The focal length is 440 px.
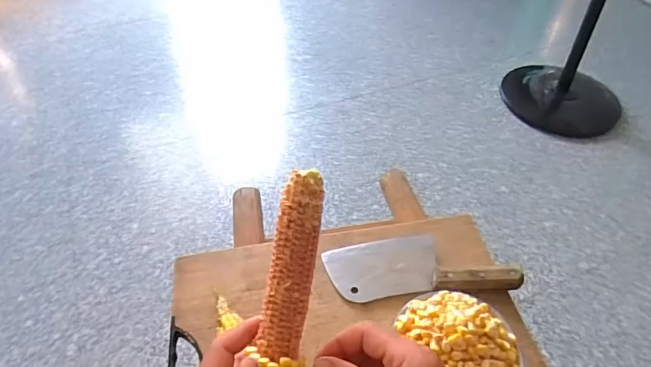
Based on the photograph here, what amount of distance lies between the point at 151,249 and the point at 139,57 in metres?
0.821

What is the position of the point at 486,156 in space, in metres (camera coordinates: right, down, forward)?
(0.433, -0.074, 1.197)

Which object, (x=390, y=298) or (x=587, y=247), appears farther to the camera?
(x=587, y=247)

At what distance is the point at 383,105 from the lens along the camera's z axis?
4.429 feet

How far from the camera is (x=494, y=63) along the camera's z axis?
146.7cm

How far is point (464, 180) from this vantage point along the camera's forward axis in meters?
1.138

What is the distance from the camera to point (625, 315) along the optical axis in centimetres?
88.4

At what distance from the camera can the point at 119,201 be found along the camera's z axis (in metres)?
1.103

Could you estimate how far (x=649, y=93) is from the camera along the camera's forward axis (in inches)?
56.05

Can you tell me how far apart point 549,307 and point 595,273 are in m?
0.139

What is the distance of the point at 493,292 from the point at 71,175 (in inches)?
42.36

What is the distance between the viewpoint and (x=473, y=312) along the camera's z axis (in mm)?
418

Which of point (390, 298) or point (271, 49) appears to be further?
point (271, 49)

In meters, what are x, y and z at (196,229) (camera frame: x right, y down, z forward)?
(-0.302, 0.109, 1.042)

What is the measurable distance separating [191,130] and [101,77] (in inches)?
16.47

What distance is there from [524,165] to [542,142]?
0.111 m

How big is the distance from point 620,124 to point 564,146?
0.192m

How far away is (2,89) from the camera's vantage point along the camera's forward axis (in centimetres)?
142.8

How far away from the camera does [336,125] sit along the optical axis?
4.255 ft

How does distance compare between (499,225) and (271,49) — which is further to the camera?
(271,49)

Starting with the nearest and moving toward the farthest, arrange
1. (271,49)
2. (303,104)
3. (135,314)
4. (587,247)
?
(135,314) < (587,247) < (303,104) < (271,49)

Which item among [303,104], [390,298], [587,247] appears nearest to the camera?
[390,298]

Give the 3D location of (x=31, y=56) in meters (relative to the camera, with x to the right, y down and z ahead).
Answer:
(-1.016, -0.440, 1.536)
